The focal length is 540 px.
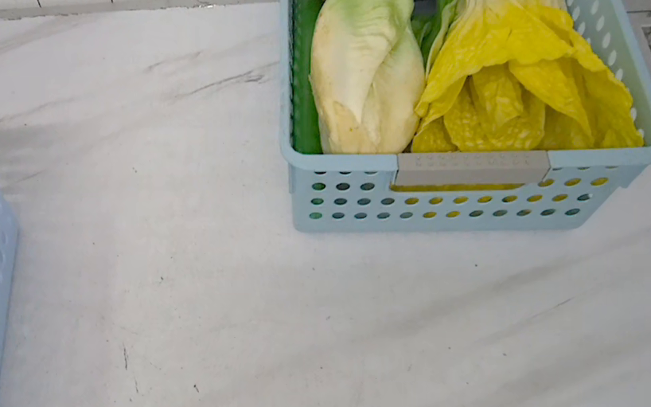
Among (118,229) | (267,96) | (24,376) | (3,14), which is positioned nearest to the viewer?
(24,376)

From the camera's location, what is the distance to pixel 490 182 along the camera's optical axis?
348 millimetres

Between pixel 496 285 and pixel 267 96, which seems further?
pixel 267 96

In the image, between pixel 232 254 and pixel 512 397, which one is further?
pixel 232 254

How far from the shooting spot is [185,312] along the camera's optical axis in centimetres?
34.2

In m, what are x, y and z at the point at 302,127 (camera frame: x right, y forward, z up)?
(-0.019, 0.373, 0.045)

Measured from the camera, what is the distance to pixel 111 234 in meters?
0.37

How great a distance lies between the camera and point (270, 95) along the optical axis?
1.508ft

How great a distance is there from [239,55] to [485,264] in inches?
10.36

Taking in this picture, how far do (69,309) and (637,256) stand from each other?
38.2 centimetres

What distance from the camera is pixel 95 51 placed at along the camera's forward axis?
483 mm

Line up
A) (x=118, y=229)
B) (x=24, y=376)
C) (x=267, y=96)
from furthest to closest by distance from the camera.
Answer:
(x=267, y=96) → (x=118, y=229) → (x=24, y=376)

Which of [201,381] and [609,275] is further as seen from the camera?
[609,275]

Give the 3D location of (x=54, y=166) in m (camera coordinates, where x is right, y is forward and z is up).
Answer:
(-0.218, 0.407, 0.028)

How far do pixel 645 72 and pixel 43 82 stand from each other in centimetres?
44.2

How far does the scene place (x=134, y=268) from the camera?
35.8cm

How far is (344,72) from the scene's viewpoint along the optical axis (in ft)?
1.18

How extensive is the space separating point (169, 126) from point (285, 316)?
0.19 meters

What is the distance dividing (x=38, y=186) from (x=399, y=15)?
0.29 meters

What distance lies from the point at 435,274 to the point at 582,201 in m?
0.09

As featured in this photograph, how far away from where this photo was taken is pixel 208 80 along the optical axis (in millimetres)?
467

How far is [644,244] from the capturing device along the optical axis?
40.2 cm

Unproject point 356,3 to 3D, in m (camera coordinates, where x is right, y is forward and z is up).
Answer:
(0.015, 0.388, 0.119)
